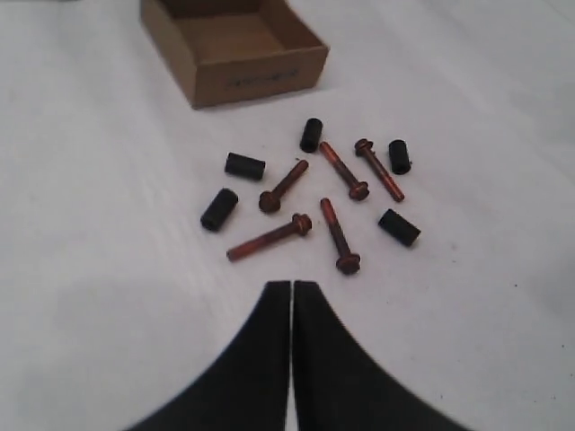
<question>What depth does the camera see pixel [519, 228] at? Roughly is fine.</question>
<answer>17 in</answer>
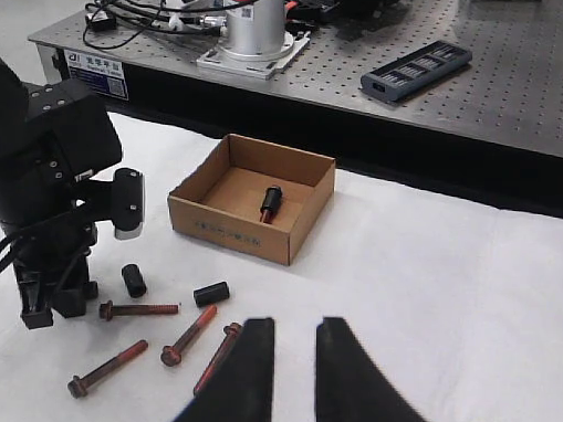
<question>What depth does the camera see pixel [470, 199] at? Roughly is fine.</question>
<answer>28 in</answer>
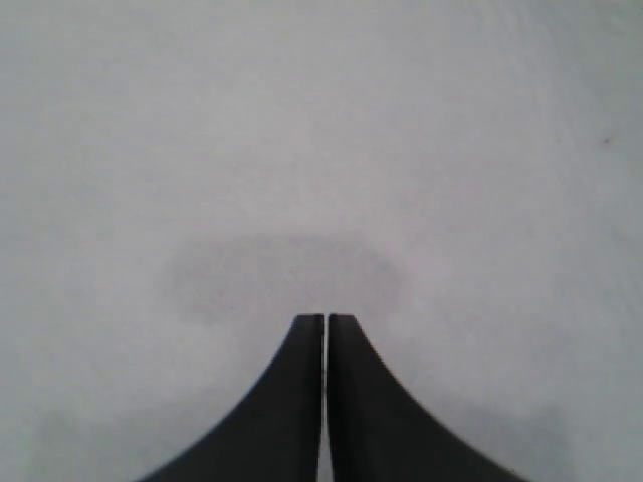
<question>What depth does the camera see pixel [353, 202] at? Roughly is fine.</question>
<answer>8 in</answer>
